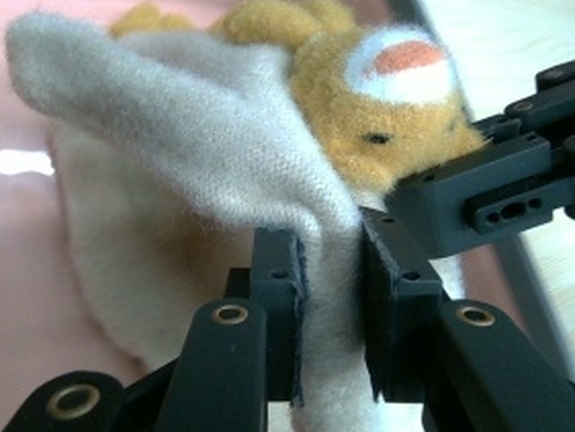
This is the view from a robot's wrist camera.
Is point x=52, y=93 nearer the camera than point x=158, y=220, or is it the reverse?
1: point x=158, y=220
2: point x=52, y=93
2
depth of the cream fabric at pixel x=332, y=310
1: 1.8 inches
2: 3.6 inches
2
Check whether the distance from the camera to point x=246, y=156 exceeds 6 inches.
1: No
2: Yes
1
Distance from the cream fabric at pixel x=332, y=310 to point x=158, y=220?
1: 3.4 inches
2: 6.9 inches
1
